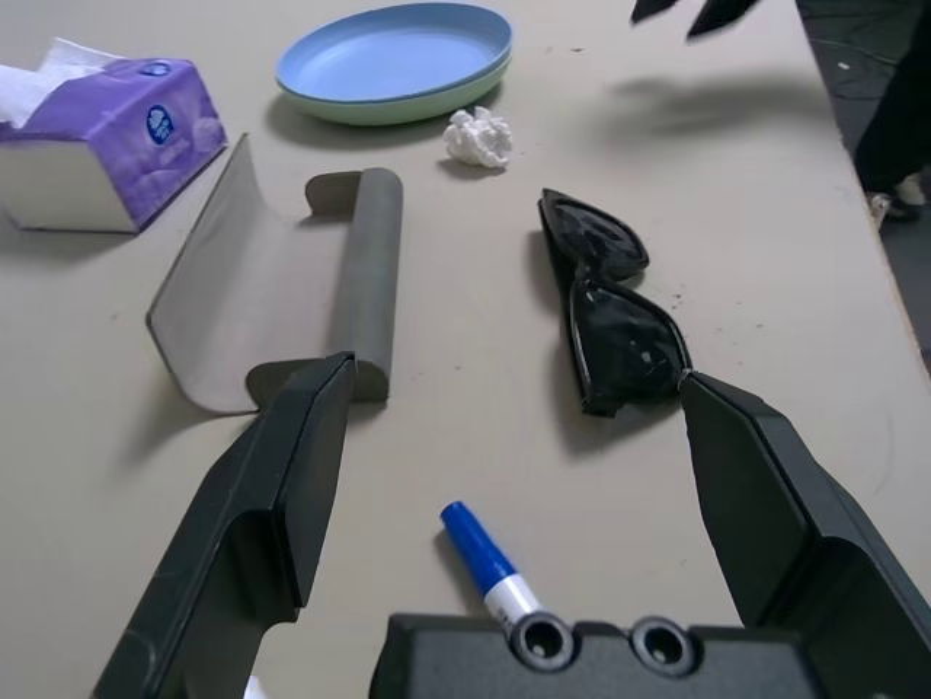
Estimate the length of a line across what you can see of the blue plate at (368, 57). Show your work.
True span ~ 19.3 cm
Endpoints: (276, 74), (511, 31)
Span in pixels = sqrt((511 - 276)**2 + (74 - 31)**2) = 239 px
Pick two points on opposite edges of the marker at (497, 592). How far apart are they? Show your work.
True span ~ 1.4 cm
Endpoints: (485, 603), (519, 574)
Span in pixels = sqrt((519 - 485)**2 + (603 - 574)**2) = 45 px
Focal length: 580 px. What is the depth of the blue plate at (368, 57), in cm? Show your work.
Depth = focal length * true span / span in pixels = 580 * 19.3 / 239 = 46.8 cm
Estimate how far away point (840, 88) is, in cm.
207.8
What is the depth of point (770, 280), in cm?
28.4
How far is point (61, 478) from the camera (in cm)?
23.3
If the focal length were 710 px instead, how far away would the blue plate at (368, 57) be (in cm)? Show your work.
Depth = focal length * true span / span in pixels = 710 * 19.3 / 239 = 57.3 cm
